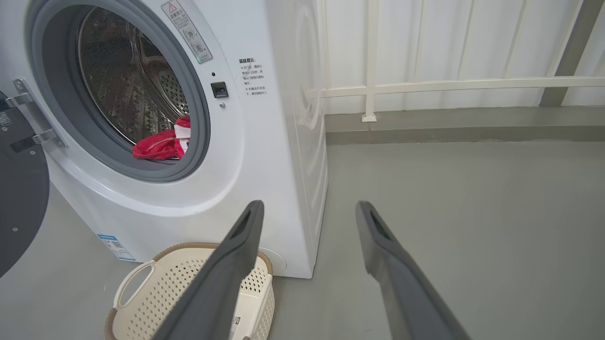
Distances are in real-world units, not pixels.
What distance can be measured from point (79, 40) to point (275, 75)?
0.413 m

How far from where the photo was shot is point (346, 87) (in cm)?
114.5

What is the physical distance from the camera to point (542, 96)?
1070 millimetres

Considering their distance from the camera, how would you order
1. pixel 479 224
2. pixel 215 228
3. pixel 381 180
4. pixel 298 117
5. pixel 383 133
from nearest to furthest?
pixel 298 117, pixel 215 228, pixel 479 224, pixel 381 180, pixel 383 133

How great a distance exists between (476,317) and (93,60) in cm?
96.7

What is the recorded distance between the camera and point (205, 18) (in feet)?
0.951

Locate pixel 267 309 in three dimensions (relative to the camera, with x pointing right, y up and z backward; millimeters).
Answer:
(-67, -264, -438)

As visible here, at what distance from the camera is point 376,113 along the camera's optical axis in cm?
126.4

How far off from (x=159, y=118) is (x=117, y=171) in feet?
0.881

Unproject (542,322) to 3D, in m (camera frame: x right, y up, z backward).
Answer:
(0.457, -0.291, -0.414)

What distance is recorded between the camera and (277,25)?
0.976ft

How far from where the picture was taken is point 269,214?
449 mm

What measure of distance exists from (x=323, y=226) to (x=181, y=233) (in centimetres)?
38.5

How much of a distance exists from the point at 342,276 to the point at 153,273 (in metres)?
0.431

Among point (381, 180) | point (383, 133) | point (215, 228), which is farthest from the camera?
point (383, 133)

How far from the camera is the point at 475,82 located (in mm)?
1062

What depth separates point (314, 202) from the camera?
581mm

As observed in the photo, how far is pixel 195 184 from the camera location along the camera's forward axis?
46.6 centimetres

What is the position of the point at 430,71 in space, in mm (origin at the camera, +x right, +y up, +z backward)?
(612, 471, -1094)

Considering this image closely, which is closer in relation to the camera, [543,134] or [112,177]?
[112,177]

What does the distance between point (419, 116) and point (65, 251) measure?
1.570 metres

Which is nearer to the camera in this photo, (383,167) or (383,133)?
(383,167)

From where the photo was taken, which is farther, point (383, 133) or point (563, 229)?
point (383, 133)
